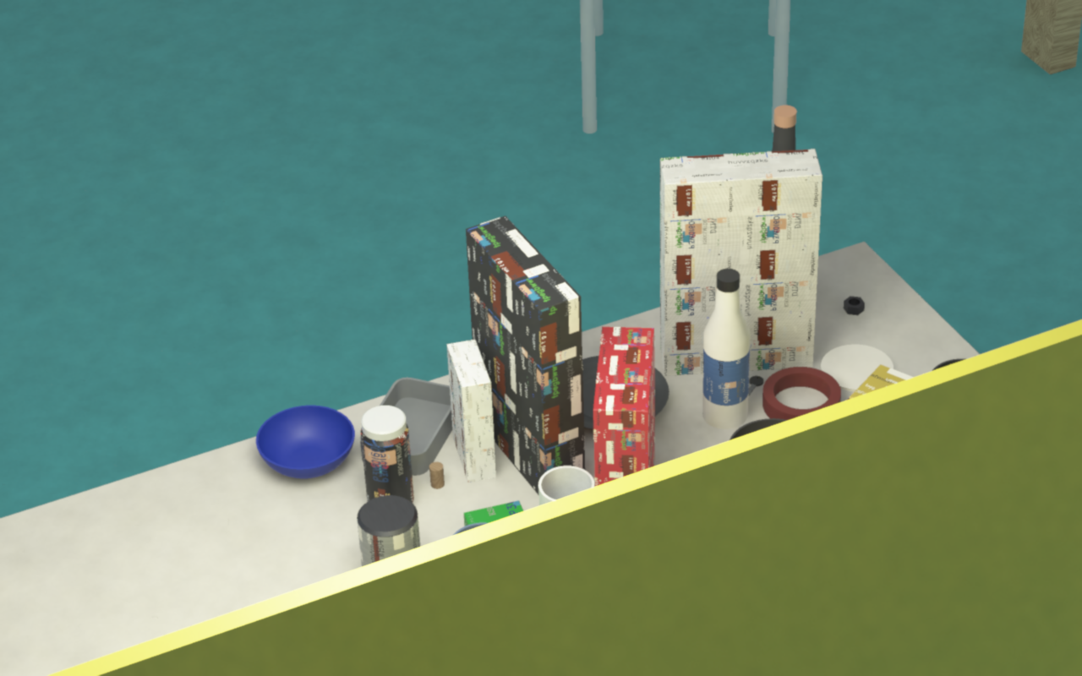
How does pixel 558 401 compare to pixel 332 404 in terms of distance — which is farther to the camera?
pixel 332 404

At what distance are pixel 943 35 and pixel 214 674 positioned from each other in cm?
336.3

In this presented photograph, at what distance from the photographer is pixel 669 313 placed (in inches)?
128.68

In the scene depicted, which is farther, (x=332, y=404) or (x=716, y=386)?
(x=332, y=404)

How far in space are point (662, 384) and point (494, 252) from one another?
0.381m

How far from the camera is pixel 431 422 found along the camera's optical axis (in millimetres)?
3266

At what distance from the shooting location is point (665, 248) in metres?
3.201

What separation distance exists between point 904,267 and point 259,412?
48.34 inches

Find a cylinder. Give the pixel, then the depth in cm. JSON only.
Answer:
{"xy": [436, 475], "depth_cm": 315.1}

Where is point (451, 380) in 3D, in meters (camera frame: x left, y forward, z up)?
(0.115, 3.157, -0.055)

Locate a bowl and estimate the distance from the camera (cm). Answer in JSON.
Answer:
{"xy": [305, 440], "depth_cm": 324.1}

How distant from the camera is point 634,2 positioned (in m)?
5.350

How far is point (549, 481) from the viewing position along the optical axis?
10.056ft

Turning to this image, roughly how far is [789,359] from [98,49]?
2412 mm

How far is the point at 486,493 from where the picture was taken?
10.351 feet

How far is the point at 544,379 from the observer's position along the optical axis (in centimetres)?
300.7

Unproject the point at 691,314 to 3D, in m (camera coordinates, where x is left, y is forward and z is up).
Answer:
(-0.200, 3.271, 0.031)

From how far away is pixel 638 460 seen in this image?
2.986 meters

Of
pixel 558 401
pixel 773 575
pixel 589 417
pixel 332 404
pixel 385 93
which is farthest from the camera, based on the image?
pixel 385 93
